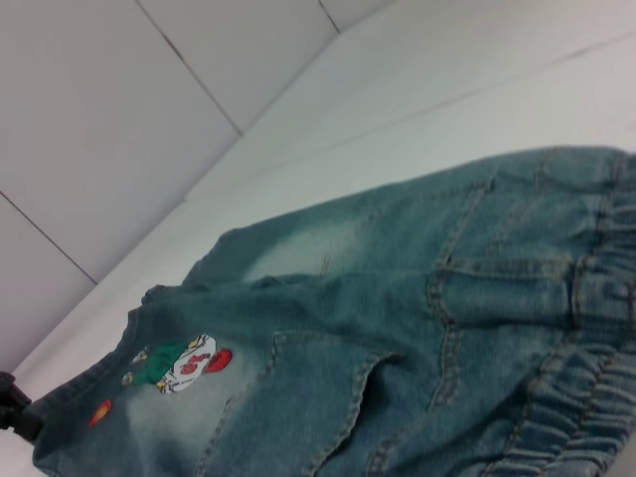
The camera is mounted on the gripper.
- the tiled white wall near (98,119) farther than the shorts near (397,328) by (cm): 61.8
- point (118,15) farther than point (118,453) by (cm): 52.3
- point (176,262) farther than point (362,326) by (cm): 40.4
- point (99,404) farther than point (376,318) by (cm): 20.5
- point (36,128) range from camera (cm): 89.1
